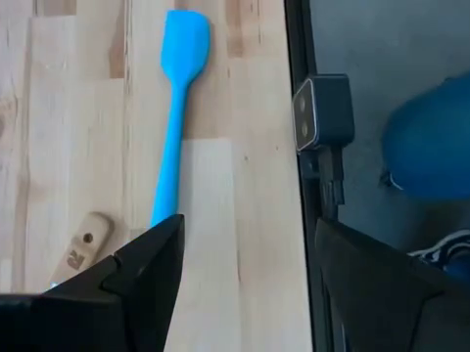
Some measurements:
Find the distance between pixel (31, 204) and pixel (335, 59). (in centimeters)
~117.2 centimeters
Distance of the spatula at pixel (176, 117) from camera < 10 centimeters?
no
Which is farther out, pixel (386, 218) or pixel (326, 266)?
pixel (386, 218)
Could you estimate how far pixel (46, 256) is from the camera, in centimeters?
~24.2 centimeters
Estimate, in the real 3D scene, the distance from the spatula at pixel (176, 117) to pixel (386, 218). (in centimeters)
~95.3 centimeters
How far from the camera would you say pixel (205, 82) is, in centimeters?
~27.5 centimeters
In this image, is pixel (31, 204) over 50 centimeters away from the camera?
no
